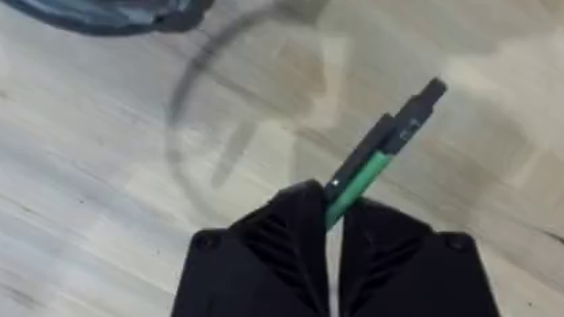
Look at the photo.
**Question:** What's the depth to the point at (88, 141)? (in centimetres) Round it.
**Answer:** 32 cm

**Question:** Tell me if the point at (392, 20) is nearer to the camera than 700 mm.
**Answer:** yes

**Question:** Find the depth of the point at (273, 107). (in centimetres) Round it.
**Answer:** 31 cm

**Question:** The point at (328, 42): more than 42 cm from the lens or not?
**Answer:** no

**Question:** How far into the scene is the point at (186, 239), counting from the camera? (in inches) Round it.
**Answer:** 13 in

